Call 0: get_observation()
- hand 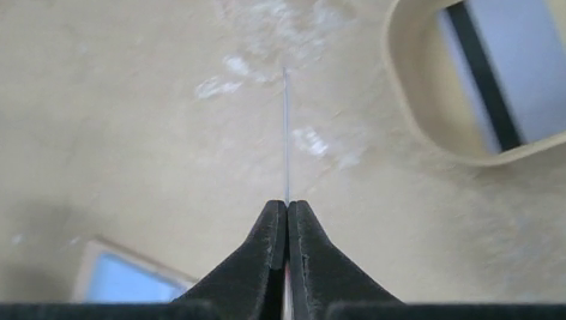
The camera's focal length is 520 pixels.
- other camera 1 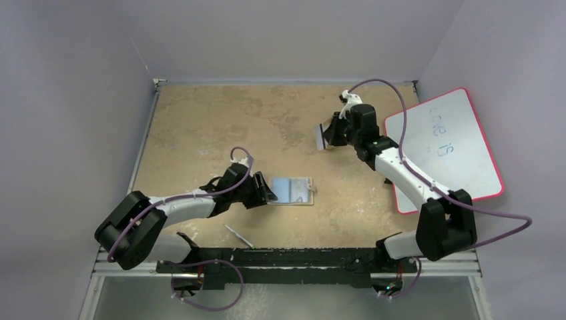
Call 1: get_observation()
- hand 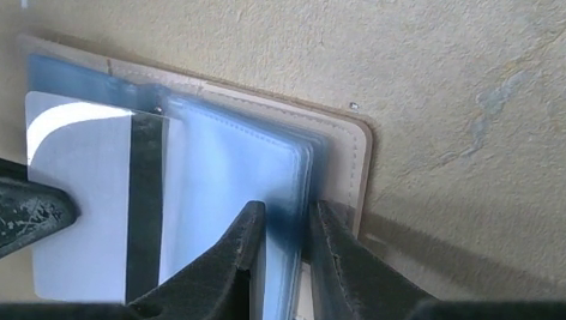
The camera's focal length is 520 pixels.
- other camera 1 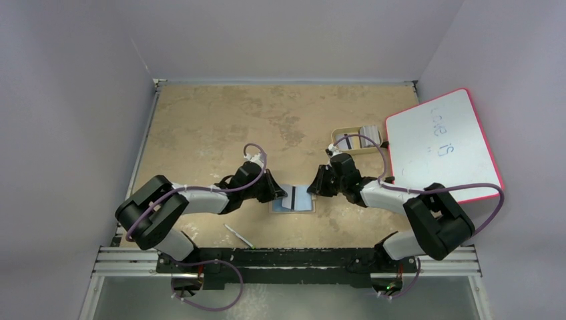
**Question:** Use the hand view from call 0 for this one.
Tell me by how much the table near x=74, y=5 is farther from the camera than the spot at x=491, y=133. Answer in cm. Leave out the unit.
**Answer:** 11.1

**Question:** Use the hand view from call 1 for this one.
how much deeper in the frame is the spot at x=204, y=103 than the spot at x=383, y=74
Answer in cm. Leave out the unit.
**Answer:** 3.6

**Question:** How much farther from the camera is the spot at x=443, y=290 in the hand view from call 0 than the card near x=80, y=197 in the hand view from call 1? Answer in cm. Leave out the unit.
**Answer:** 9.7

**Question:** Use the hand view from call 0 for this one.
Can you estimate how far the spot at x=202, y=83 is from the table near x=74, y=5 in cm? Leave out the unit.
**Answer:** 12.8

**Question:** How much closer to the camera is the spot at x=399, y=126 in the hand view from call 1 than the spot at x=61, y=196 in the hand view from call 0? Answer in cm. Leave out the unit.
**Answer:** 24.5

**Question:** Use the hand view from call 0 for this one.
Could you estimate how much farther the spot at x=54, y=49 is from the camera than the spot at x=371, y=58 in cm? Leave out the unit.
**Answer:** 8.8

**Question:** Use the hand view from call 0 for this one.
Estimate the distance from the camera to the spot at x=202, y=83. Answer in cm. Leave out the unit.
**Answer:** 34.4

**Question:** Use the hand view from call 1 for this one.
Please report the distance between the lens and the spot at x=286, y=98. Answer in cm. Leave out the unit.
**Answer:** 15.3

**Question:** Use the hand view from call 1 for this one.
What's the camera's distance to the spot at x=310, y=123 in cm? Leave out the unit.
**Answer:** 15.0

